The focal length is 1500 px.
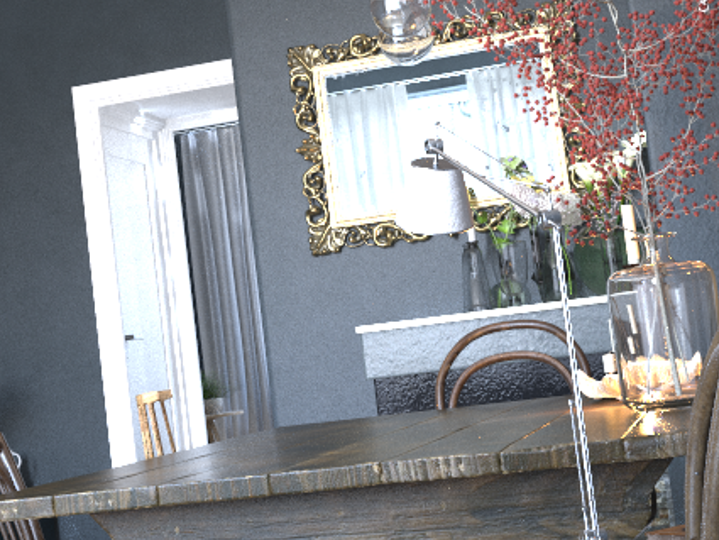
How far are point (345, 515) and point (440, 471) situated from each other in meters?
0.26

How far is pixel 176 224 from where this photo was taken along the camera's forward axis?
7790 millimetres

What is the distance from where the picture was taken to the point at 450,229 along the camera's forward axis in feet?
7.12

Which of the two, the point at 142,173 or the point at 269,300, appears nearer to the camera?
the point at 269,300

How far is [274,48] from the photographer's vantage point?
5521 mm

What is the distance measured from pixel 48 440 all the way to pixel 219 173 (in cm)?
495

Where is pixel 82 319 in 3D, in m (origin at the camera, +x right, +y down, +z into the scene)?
(-1.28, 0.23, 6.90)

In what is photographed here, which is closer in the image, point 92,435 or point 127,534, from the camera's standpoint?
point 127,534

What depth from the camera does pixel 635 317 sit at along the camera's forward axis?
8.02 ft

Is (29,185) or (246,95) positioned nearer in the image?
(246,95)

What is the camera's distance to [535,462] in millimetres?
1977

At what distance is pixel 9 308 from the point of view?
6995 mm

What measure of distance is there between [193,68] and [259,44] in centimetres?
129

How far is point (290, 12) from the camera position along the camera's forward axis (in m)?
5.51

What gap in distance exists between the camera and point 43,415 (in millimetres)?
6939

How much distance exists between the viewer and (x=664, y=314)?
2424 mm

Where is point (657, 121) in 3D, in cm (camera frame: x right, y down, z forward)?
(81, -40, 409)

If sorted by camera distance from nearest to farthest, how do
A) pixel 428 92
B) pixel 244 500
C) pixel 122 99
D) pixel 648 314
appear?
1. pixel 244 500
2. pixel 648 314
3. pixel 428 92
4. pixel 122 99

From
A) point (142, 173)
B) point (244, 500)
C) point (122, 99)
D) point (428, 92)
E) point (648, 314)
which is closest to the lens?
point (244, 500)

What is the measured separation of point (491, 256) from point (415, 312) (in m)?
0.41

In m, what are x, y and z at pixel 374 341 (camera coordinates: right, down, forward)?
(0.05, 0.22, 4.78)

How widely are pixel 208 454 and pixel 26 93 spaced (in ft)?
15.0

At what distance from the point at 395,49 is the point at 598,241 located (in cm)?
214
